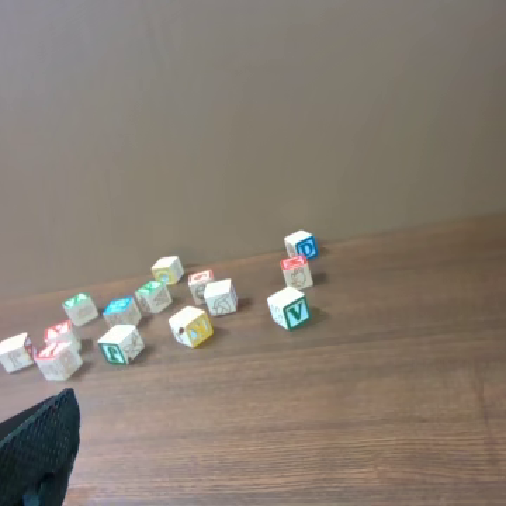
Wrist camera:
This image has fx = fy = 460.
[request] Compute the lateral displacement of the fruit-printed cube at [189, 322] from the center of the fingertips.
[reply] Left: 11.4 centimeters.
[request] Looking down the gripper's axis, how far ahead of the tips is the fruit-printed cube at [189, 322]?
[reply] 31.9 centimeters.
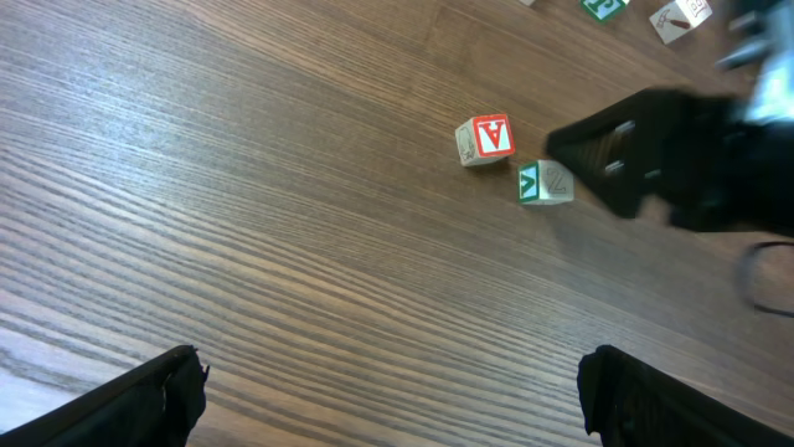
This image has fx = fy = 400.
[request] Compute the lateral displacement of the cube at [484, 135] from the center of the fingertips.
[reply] Right: 6.2 centimeters.
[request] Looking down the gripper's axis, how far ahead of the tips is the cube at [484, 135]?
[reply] 21.4 centimeters.
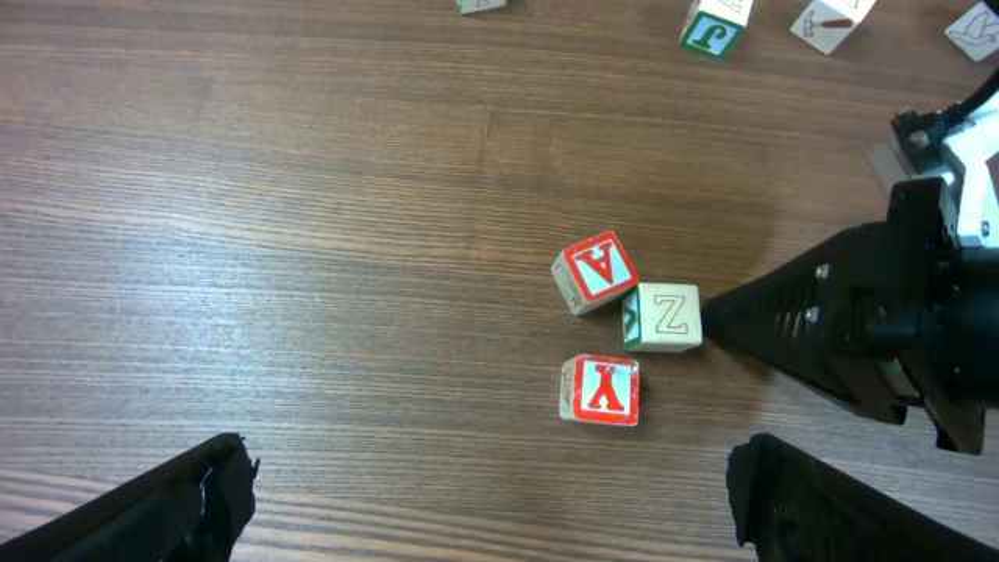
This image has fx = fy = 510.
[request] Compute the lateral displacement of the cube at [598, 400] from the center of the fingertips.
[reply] Right: 4.4 centimeters.
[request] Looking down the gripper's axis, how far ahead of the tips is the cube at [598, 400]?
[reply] 11.0 centimeters.
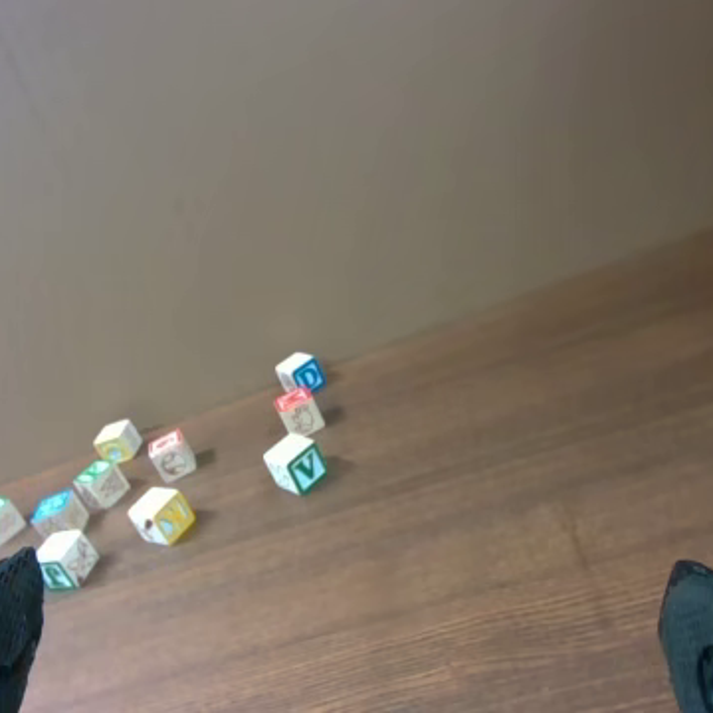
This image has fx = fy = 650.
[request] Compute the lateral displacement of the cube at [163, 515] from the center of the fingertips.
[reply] Left: 13.8 centimeters.
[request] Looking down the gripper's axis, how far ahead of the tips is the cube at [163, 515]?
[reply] 29.8 centimeters.
